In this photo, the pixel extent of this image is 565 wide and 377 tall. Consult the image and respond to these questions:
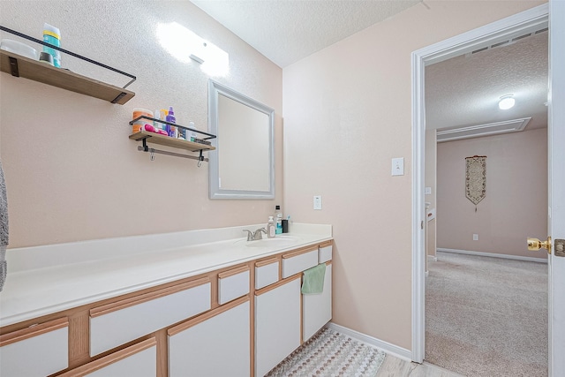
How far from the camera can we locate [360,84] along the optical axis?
1868 mm

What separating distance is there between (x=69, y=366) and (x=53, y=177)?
2.55 feet

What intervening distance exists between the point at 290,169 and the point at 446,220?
4.35 meters

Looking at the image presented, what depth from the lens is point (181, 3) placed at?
5.10ft

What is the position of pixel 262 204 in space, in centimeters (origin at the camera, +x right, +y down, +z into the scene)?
(-17, 14, 211)

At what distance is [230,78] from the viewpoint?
1.85 metres

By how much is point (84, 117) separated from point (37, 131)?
0.19 meters

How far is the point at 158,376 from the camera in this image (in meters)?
0.93

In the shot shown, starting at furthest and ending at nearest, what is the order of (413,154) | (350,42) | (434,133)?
(434,133), (350,42), (413,154)

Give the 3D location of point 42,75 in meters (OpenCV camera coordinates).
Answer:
(-0.98, -0.46, 1.00)

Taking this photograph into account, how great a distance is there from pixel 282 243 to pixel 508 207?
478cm

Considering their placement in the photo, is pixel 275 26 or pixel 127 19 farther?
pixel 275 26

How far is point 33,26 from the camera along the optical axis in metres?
1.04

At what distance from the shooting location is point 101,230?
3.95ft

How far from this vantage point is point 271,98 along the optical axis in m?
2.21

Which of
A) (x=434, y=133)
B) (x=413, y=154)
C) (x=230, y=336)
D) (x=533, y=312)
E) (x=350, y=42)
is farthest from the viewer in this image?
(x=434, y=133)

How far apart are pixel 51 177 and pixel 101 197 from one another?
0.67ft

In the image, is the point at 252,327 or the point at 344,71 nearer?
the point at 252,327

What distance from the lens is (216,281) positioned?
1.12 m

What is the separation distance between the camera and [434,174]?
3.97 m

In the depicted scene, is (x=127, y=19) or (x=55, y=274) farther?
(x=127, y=19)

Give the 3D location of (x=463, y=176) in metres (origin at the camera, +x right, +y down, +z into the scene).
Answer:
(3.57, -0.24, 4.79)

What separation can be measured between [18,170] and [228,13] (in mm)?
1509
